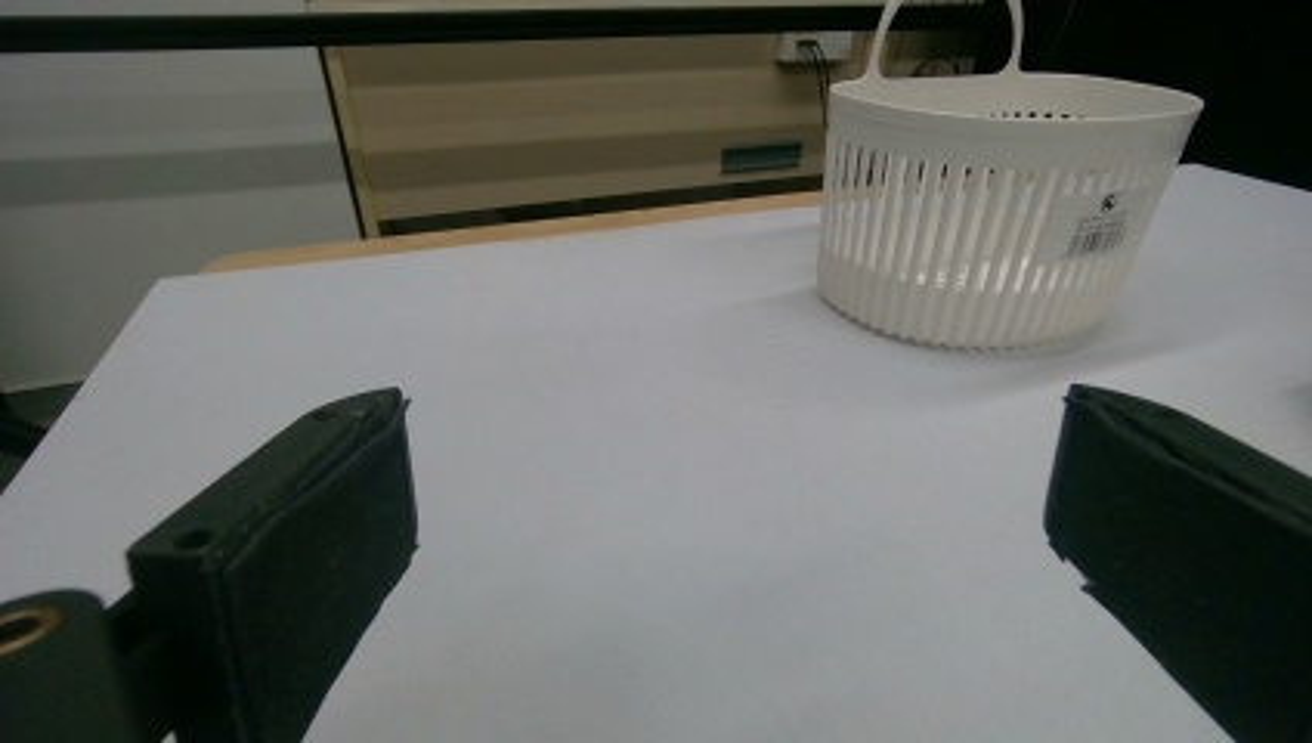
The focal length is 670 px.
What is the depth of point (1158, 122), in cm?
25.3
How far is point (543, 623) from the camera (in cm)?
17.5
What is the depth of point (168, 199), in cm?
120.6
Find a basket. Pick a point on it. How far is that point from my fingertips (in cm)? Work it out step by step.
Where the fingertips would meet: pixel (714, 416), depth ~ 11.4 cm
Basket: pixel (1001, 171), depth ~ 25.5 cm
Ahead = object depth - fingertip depth = 25.5 - 11.4 = 14.1 cm
Right of the fingertips ~ 12.2 cm
Down from the fingertips ~ -8.4 cm
Distance = sqrt(ahead**2 + right**2 + down**2) = sqrt(14.1**2 + 12.2**2 + (-8.4)**2) = 20.5 cm
